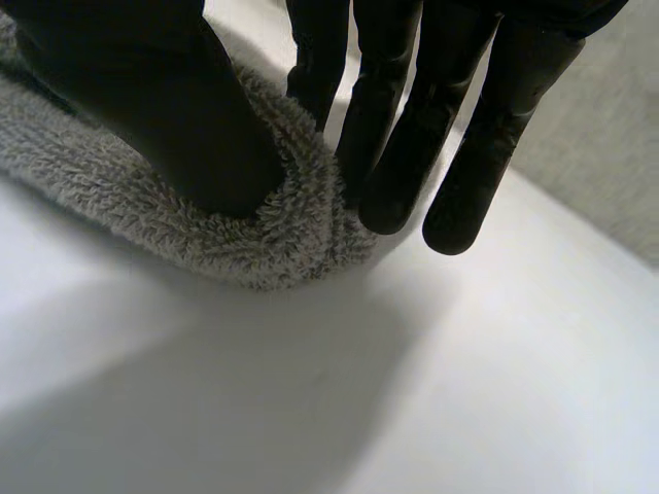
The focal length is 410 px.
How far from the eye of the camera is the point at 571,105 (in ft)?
1.738

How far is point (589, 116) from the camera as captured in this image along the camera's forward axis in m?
0.523

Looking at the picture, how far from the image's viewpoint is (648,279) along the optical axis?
483 mm

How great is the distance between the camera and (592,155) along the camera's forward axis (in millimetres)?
530

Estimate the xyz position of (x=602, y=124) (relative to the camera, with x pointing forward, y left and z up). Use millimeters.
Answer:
(516, -356, 154)

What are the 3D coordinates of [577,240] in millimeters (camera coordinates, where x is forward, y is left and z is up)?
(482, -301, 4)

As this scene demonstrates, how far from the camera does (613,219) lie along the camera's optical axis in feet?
1.751

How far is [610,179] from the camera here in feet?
1.724

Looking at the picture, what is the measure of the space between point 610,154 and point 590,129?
41mm

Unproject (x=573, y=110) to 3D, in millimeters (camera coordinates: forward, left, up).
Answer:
(531, -327, 176)

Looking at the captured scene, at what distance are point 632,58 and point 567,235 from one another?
22.7 centimetres

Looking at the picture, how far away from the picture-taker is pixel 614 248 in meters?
0.515

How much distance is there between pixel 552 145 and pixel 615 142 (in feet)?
0.233

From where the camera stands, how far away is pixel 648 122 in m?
0.491

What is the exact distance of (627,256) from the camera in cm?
51.2
